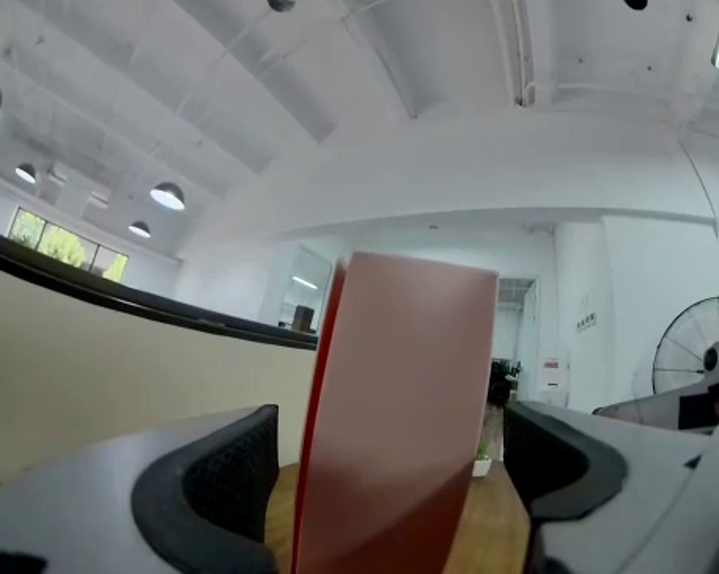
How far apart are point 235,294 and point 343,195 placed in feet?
7.39

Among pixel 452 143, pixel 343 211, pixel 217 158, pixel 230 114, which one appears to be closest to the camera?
pixel 452 143

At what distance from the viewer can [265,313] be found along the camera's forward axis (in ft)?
10.34

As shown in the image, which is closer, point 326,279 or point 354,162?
point 354,162

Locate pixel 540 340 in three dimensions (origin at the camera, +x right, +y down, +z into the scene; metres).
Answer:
(2.351, 0.712, 2.530)

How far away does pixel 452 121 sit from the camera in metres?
2.01

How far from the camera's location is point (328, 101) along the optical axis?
2.53 metres

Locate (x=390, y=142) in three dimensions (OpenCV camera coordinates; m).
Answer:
(0.310, -1.606, 2.378)

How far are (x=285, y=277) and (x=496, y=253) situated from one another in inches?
123.07

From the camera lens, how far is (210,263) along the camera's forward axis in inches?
168.60

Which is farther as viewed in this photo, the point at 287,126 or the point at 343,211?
the point at 287,126

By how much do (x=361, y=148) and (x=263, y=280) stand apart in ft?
6.88

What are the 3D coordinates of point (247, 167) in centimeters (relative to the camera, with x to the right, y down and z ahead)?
(-193.8, -201.4, 370.9)

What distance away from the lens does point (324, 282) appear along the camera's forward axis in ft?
14.54

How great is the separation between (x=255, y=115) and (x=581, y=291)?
442.1 cm

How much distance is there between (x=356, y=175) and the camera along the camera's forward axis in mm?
2486

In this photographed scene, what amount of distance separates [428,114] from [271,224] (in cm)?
236.5

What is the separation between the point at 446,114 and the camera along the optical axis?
2.08m

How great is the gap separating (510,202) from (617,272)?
900mm

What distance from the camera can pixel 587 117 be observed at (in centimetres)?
124.5

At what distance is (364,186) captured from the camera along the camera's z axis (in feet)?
7.73

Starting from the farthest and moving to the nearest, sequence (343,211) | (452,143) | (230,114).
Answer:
(230,114) > (343,211) > (452,143)

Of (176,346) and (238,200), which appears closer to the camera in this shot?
(176,346)
